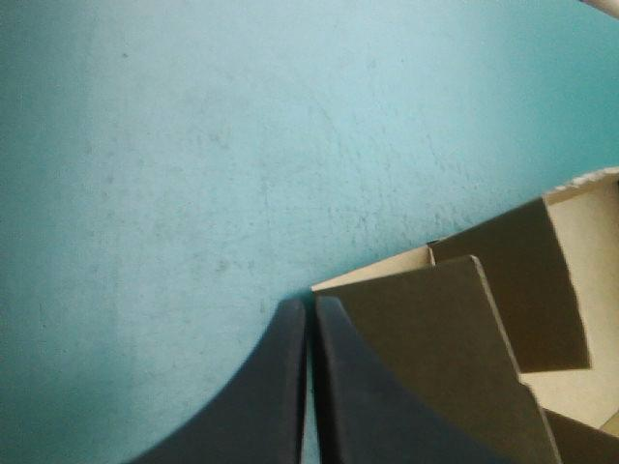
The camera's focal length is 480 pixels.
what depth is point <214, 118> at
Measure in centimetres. approx. 32.2 cm
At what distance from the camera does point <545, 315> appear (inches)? approx. 10.6 in
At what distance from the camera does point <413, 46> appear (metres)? approx. 0.449 m
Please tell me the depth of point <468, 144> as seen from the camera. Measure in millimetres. approx. 438 mm
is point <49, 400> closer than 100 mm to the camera no
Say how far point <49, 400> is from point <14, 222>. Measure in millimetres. approx. 89 mm
